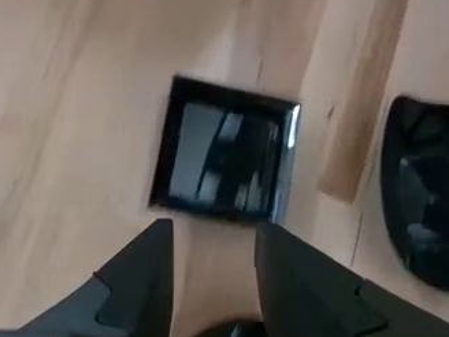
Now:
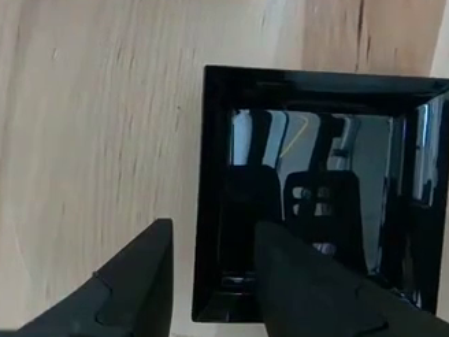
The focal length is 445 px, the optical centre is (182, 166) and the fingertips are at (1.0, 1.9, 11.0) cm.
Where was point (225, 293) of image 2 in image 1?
[170, 199]
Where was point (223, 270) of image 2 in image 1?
[170, 186]
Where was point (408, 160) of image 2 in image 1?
[278, 148]
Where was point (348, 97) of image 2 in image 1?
[246, 105]
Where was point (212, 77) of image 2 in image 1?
[177, 83]
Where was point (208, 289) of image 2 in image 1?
[160, 193]
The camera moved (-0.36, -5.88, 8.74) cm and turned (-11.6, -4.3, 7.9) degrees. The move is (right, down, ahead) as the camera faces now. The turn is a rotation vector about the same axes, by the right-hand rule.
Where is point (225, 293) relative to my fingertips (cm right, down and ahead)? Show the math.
Same point in image 1: (170, 199)
Lens distortion: small
Corrected for the turn = (170, 199) rotated by (11.6, 4.3, -7.9) degrees = (202, 108)
Shift in y = 108 - 293 = -185 px
Pixels from centre = 108 - 166 = -58 px
Depth = (focal length * move down - pixels from centre * move ahead) / shift = (445 * (-5.88) - (-58) * 8.74) / (-185) = (-2616.6 - (-506.92)) / (-185) = -2109.68 / (-185) = 11.4 cm
Right of the camera = (x - centre x) * depth / focal length = (225 - 182) * 11.4 / 445 = 1.1 cm
Down from the camera = (y - centre y) * depth / focal length = (293 - 166) * 11.4 / 445 = 3.3 cm
Offset = (right, down, depth) - fingertips = (1.1, 3.3, 11.4) - (1.0, 1.9, 11.0) = (0.1, 1.4, 0.4) cm
Between the fingers? maybe
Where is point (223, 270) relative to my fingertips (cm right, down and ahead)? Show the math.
Same point in image 1: (170, 186)
Lens distortion: small
Corrected for the turn = (170, 186) rotated by (11.6, 4.3, -7.9) degrees = (200, 95)
Shift in y = 95 - 270 = -175 px
Pixels from centre = 95 - 166 = -71 px
Depth = (focal length * move down - pixels from centre * move ahead) / shift = (445 * (-5.88) - (-71) * 8.74) / (-175) = (-2616.6 - (-620.54)) / (-175) = -1996.06 / (-175) = 11.4 cm
Right of the camera = (x - centre x) * depth / focal length = (223 - 182) * 11.4 / 445 = 1.1 cm
Down from the camera = (y - centre y) * depth / focal length = (270 - 166) * 11.4 / 445 = 2.7 cm
Offset = (right, down, depth) - fingertips = (1.1, 2.7, 11.4) - (1.0, 1.9, 11.0) = (0.1, 0.8, 0.4) cm
Between the fingers? yes
